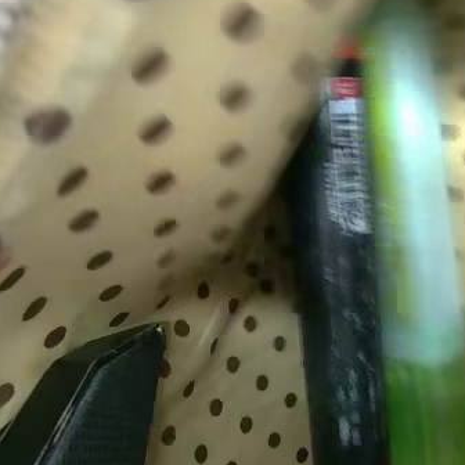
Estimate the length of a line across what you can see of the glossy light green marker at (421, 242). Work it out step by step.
Real size ≈ 1.7 cm
Opposite edges: (380, 245), (451, 240)
Apparent size = √((451 - 380)² + (245 - 240)²) = 71 px
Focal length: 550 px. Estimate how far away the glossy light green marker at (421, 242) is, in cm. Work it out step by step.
Distance from the camera = focal length × real size / apparent size = 550 × 1.7 / 71 = 13.2 cm
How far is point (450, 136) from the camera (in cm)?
11.8
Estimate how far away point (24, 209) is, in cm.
6.8
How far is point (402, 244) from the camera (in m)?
0.120
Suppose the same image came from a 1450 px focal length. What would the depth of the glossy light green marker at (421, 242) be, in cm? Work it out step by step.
Distance from the camera = focal length × real size / apparent size = 1450 × 1.7 / 71 = 34.7 cm
